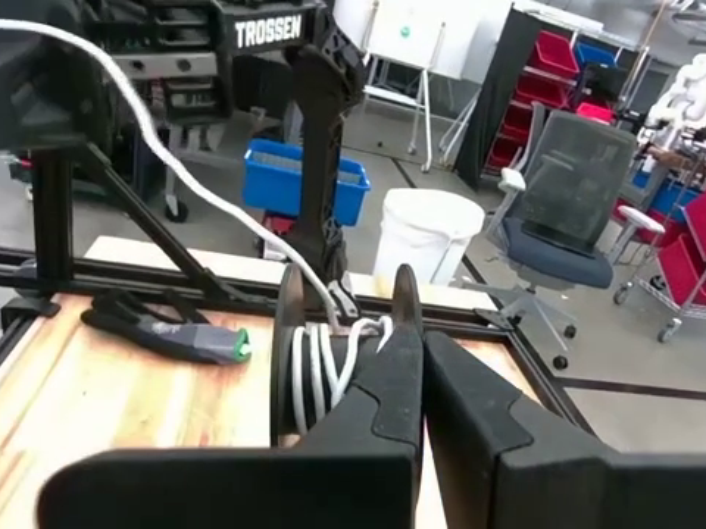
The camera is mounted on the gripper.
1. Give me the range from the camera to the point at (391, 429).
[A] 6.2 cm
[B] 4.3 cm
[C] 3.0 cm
A
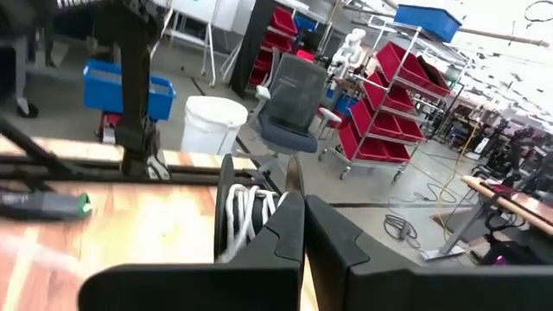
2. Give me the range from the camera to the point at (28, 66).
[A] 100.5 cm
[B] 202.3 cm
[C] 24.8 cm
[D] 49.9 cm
B
